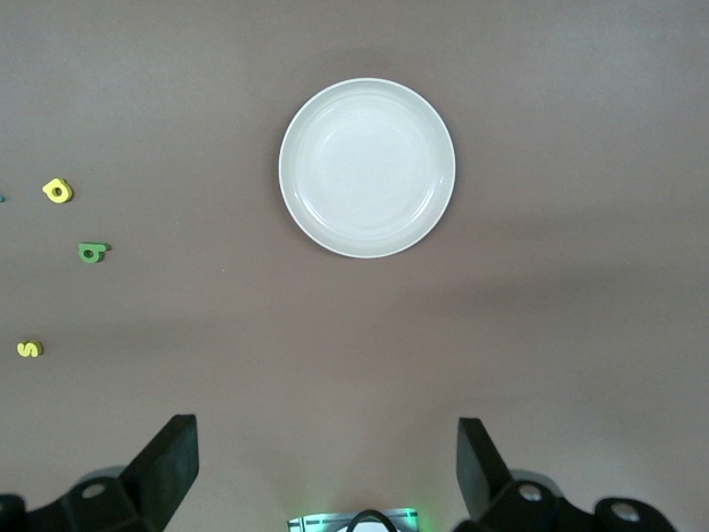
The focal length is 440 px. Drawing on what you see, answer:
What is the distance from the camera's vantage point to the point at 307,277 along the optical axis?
554 millimetres

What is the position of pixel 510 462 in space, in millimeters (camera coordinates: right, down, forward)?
(229, 289, 641)

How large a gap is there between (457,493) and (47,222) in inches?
26.18

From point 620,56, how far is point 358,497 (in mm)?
669

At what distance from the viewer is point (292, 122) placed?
0.479m

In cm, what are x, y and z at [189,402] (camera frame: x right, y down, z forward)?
(-22.5, 18.5, 60.2)

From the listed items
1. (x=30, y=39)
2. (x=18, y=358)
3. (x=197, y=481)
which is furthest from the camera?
(x=197, y=481)

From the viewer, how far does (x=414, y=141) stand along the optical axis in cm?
50.2

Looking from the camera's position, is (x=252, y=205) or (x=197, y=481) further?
(x=197, y=481)

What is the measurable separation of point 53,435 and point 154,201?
14.61 inches

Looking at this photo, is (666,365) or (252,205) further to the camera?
(666,365)

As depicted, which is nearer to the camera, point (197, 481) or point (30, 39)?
point (30, 39)

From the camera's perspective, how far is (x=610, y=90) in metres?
0.496

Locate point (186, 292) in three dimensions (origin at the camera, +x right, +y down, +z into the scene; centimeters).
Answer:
(-21.0, 3.3, 55.6)

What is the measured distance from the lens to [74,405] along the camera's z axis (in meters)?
0.600

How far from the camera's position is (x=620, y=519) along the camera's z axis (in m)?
0.092

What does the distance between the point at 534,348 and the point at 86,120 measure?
2.013 feet

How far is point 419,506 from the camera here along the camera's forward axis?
66.2cm

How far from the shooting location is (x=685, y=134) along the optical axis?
51.1 cm

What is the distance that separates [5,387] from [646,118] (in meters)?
0.875

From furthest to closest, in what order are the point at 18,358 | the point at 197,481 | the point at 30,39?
the point at 197,481
the point at 18,358
the point at 30,39

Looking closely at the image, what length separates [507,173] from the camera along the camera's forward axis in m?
0.521

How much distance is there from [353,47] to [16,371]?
59.2 centimetres
